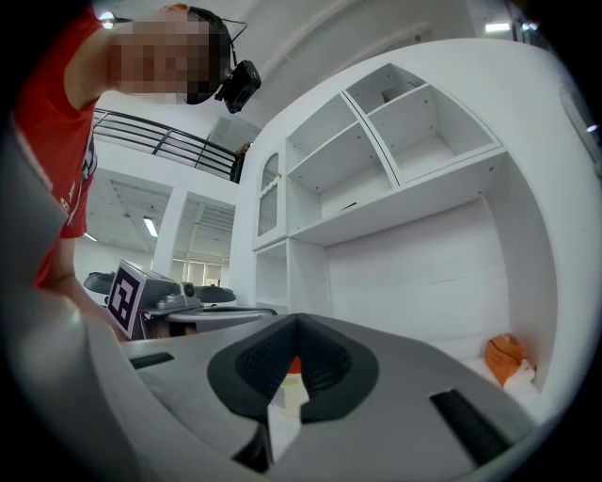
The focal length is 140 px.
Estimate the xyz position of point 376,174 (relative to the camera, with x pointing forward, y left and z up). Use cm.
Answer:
(53.9, -32.5, 28.2)

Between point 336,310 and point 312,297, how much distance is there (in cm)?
14.1

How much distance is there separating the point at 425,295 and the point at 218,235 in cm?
385.2

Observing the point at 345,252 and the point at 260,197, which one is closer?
the point at 345,252

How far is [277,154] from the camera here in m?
0.745

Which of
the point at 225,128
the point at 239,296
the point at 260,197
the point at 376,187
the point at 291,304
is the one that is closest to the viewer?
the point at 291,304

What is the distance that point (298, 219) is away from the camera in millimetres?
593

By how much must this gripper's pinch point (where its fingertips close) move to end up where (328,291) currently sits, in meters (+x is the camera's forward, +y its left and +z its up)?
(0.502, -0.130, -0.177)

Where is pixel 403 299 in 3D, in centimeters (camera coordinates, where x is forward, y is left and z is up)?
(39.7, -34.6, -20.2)

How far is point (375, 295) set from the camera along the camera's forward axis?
0.472 m

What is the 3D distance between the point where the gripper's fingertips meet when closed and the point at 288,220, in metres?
0.466

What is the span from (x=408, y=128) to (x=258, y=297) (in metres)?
0.947

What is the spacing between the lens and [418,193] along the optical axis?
0.270 m

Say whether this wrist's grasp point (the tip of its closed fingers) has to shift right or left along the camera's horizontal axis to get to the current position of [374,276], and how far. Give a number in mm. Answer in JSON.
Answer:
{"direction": "right", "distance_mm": 283}

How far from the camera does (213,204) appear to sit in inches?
78.58

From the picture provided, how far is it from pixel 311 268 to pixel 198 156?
3.090 m

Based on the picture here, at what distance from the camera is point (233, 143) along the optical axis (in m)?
2.959

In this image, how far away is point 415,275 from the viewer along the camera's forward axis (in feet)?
1.273

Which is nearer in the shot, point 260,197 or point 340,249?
point 340,249

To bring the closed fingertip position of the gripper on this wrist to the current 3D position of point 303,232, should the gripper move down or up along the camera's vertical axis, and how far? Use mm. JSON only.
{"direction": "up", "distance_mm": 80}

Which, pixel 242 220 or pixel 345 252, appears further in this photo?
pixel 242 220

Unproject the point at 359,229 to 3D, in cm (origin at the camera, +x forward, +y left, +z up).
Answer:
(47.9, -20.6, 3.8)

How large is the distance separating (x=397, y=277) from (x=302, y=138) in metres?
0.828

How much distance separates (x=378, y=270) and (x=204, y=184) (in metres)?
2.342

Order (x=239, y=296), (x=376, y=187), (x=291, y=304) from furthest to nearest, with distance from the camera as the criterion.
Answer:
1. (x=239, y=296)
2. (x=376, y=187)
3. (x=291, y=304)

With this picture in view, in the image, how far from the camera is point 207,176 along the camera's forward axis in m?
1.833

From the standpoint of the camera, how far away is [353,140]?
44.9 centimetres
